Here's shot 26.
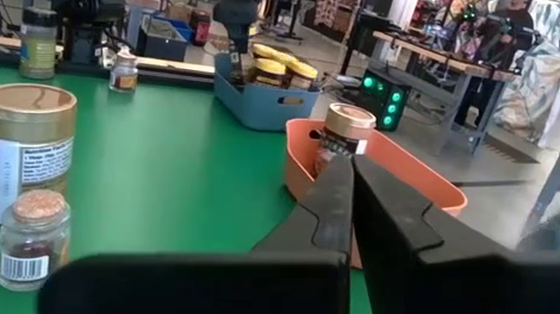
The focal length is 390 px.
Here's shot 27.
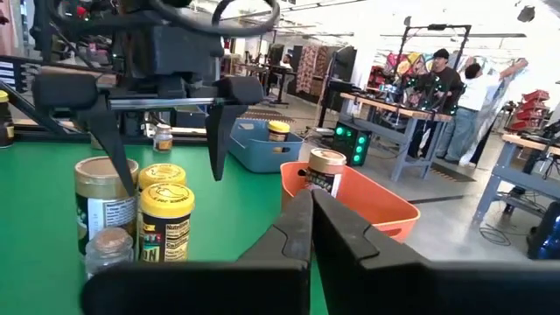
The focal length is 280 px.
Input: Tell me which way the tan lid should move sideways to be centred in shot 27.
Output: right
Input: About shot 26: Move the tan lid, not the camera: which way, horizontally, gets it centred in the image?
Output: right
